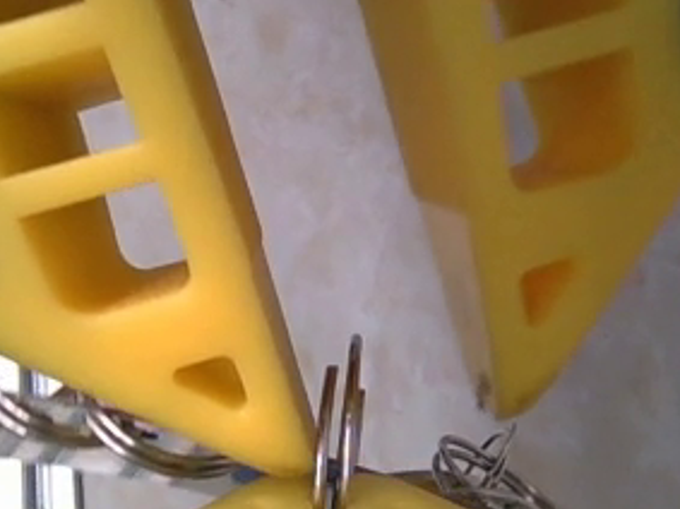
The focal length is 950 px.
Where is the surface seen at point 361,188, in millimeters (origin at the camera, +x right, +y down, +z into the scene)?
(9, -29, 412)

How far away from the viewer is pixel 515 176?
0.079m

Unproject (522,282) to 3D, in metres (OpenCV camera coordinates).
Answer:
(0.016, 0.002, 0.083)

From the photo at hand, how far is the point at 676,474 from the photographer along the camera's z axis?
38.2cm

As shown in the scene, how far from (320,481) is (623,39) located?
4.7 cm

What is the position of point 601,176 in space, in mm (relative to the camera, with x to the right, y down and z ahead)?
(21, -6, 77)

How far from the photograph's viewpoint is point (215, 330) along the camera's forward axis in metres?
0.079

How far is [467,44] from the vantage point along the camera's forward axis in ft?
0.231

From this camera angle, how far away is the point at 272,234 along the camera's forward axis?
39.9cm

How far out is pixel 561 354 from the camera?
3.33 inches

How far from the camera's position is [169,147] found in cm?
7.1

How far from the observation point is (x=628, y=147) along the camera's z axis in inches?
3.04

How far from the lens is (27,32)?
66 mm

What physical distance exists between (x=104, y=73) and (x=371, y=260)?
326mm

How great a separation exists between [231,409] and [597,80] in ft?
0.138
